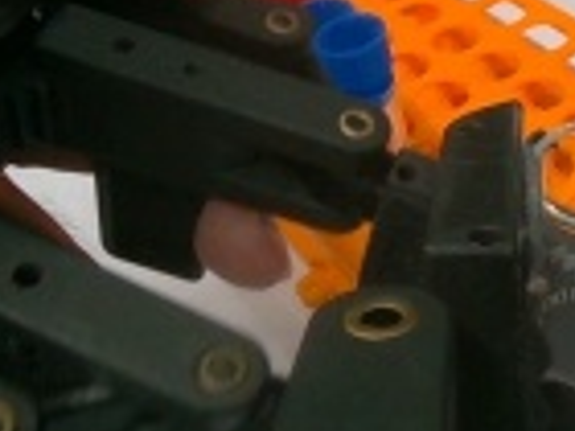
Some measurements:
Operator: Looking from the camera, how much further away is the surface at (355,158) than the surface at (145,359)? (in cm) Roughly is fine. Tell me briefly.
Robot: Just about 3 cm.
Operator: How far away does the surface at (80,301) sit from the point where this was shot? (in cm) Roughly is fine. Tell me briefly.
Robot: Close to 10 cm.
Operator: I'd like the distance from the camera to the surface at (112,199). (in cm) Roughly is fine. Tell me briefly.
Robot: 16 cm from the camera.
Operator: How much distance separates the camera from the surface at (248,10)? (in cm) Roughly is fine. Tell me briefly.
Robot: Somewhere near 14 cm.
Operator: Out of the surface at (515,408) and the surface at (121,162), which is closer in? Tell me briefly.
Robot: It looks like the surface at (515,408) is nearer.
